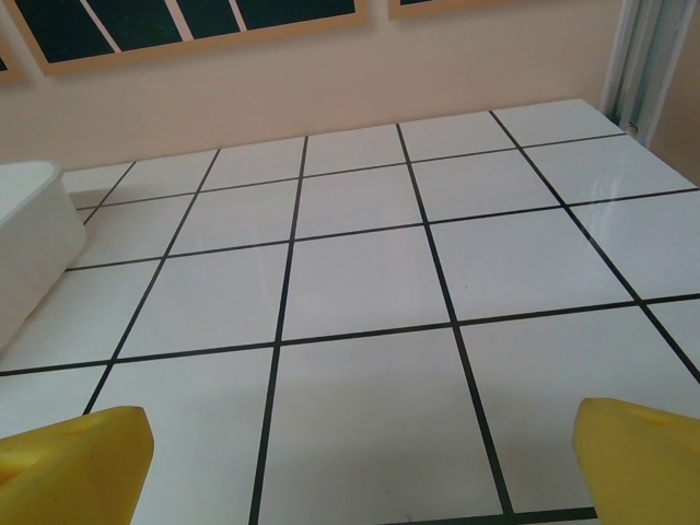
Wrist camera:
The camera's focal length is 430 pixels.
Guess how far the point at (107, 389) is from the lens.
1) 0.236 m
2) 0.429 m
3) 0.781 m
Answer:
1) 0.236 m
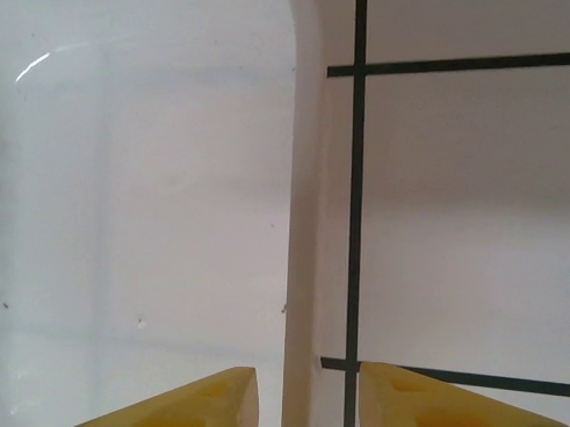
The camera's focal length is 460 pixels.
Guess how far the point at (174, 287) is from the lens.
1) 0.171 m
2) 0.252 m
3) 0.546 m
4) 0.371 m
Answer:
1) 0.171 m
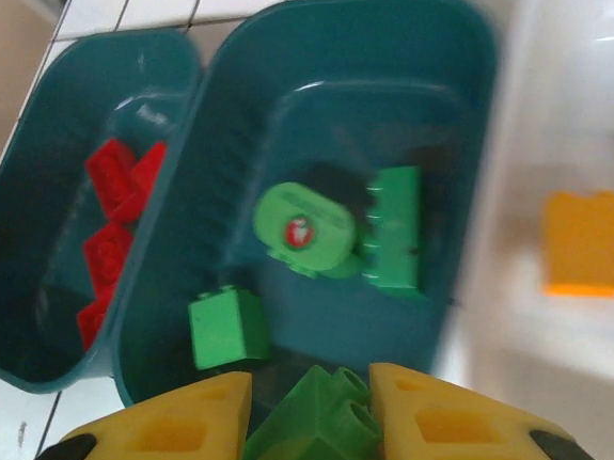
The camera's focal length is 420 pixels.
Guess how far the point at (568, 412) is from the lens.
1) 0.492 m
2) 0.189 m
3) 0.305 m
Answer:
2) 0.189 m
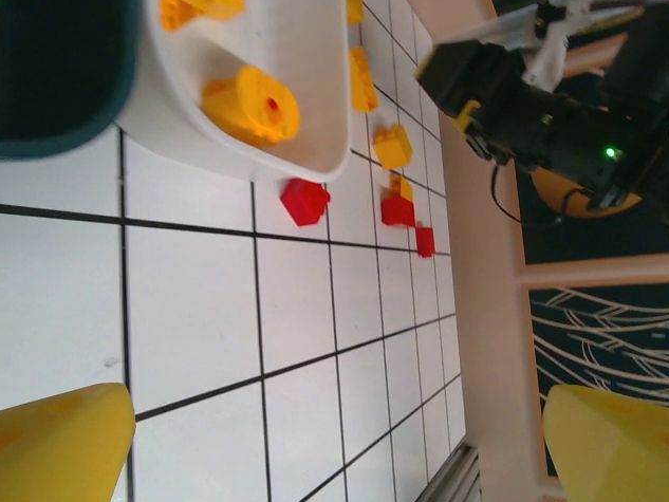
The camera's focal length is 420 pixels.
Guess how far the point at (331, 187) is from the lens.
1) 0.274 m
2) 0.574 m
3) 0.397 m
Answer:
3) 0.397 m
